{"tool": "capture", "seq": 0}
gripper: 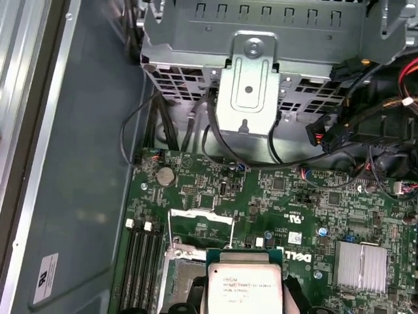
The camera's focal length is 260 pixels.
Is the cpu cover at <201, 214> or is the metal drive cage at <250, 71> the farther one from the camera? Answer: The cpu cover
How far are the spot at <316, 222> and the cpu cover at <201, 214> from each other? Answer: About 0.122 metres
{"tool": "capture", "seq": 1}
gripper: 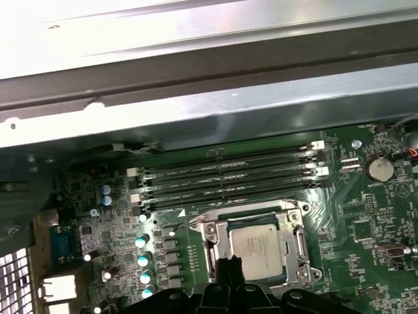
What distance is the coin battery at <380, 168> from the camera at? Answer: About 0.211 metres
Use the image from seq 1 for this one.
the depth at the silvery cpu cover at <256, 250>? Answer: About 0.207 metres
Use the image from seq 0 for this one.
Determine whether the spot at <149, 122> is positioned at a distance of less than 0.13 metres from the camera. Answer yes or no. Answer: No
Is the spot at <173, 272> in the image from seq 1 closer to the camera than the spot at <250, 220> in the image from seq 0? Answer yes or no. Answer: Yes
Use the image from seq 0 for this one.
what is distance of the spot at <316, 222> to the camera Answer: About 0.272 metres
